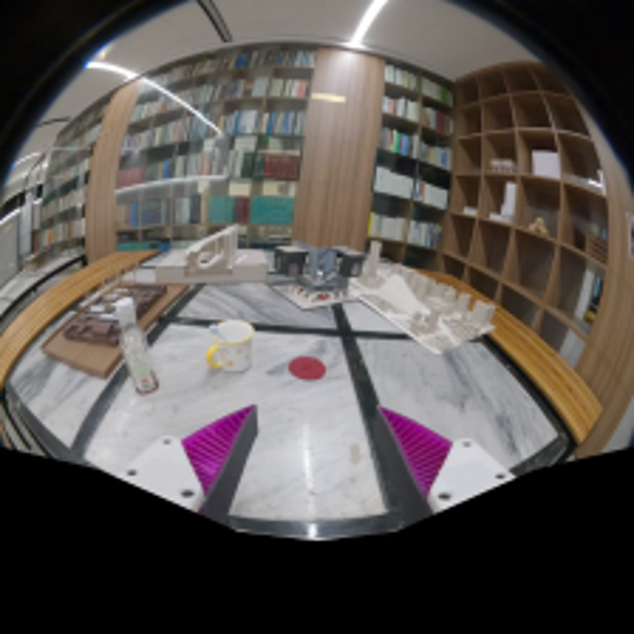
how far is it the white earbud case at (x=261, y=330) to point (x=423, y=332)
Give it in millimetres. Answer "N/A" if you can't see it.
N/A
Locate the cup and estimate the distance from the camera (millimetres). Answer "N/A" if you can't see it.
(x=233, y=343), 502 mm
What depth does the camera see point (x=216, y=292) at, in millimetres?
951 mm
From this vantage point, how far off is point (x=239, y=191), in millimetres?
2184 mm
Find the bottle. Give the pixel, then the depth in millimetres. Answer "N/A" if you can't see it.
(x=140, y=355), 390 mm
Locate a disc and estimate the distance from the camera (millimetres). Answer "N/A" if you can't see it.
(x=309, y=366), 603 mm
